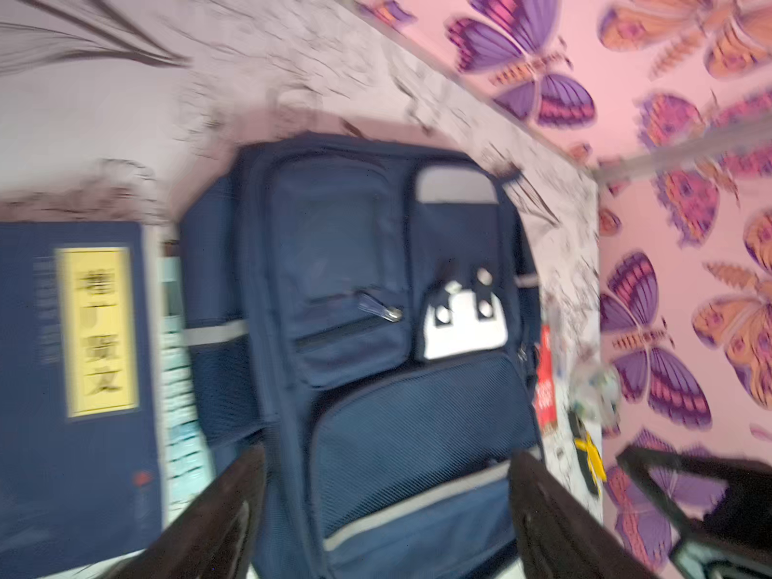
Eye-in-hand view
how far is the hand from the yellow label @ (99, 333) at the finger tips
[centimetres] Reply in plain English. I estimate 19.7 cm.
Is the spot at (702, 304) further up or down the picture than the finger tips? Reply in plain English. The spot at (702, 304) is further up in the picture.
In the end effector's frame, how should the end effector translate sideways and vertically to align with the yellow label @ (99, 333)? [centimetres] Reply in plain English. The gripper should go 16.8 cm left and 2.4 cm down.
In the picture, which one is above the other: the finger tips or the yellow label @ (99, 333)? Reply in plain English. The yellow label @ (99, 333) appears above the finger tips in the picture.
